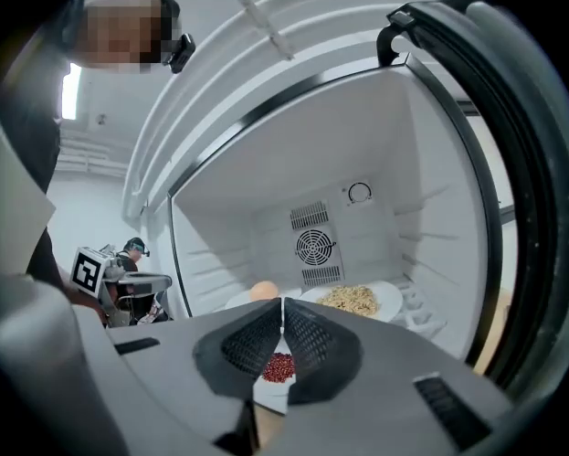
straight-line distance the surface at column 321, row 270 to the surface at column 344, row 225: 4.5 inches
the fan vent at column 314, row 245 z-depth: 12.2 inches
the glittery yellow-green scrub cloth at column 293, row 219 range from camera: not in the image
